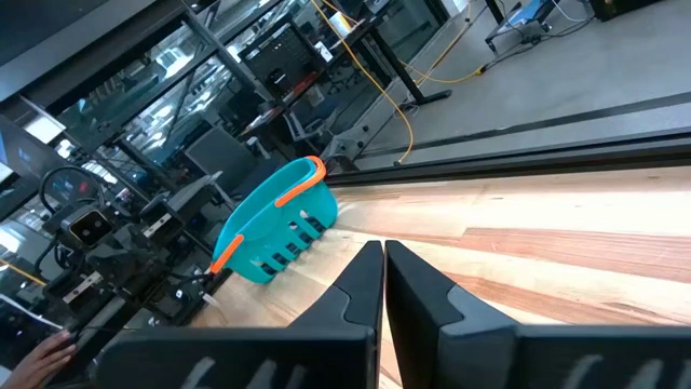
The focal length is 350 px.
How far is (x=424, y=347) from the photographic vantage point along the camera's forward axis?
0.066 metres

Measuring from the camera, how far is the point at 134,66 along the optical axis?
3.211m

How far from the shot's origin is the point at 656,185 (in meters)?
0.251

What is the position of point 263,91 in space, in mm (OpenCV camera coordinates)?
(-597, -719, 2419)

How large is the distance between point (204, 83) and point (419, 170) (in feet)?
11.522

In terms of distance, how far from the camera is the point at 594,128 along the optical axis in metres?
1.616

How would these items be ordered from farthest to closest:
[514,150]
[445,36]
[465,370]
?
1. [445,36]
2. [514,150]
3. [465,370]

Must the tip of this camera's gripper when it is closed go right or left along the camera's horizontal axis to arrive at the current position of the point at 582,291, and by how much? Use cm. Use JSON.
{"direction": "right", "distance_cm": 14.4}

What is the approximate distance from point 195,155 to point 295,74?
1.293 meters

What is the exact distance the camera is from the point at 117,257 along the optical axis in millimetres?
529

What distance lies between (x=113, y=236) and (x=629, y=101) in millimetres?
2026

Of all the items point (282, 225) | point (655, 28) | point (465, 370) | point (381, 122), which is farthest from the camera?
point (381, 122)

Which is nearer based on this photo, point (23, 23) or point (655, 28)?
point (655, 28)

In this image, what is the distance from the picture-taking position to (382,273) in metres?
0.081

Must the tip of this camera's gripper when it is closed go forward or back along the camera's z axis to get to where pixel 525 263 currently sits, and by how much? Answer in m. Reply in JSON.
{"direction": "forward", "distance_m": 0.167}

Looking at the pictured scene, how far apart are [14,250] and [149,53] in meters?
1.969

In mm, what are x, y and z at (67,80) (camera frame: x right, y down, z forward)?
(-2284, -926, 2797)

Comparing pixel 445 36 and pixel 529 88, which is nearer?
pixel 529 88

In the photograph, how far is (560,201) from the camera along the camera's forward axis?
0.298 meters

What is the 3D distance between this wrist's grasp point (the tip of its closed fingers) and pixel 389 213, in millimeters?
367

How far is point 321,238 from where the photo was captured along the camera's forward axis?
560 mm

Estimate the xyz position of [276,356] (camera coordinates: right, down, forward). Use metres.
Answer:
(-0.007, 0.016, 0.035)

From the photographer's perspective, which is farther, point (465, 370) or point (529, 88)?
point (529, 88)

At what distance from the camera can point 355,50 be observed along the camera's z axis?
2881 mm

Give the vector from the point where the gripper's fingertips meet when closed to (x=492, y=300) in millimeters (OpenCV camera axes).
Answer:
(100, 63, 162)

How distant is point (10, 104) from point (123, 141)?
6.825 ft

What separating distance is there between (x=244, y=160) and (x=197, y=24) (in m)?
1.387
